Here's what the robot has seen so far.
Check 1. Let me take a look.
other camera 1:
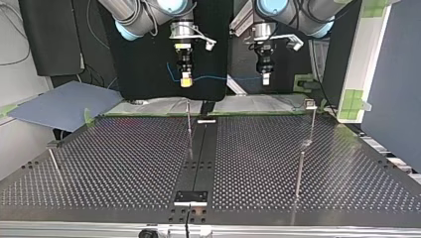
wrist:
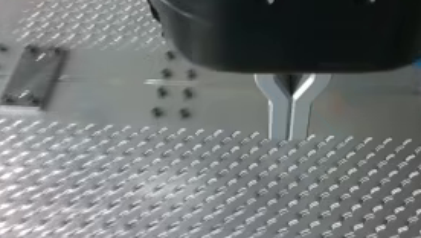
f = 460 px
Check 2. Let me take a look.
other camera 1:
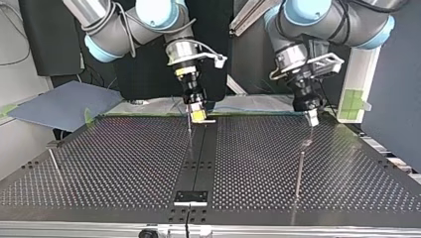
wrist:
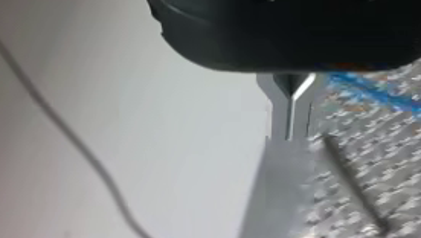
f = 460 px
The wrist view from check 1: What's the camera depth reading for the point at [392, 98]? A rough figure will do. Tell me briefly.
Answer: It's roughly 51 cm from the lens.
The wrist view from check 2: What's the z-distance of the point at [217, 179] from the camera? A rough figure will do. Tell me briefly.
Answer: 43 cm, roughly.
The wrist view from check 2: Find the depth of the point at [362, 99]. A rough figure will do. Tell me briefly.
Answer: The point at [362, 99] sits about 40 cm away.
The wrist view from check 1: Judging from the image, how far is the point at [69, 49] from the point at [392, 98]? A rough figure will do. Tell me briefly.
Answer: ~40 cm
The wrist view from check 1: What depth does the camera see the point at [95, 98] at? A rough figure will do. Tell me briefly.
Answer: Estimated at 54 cm.
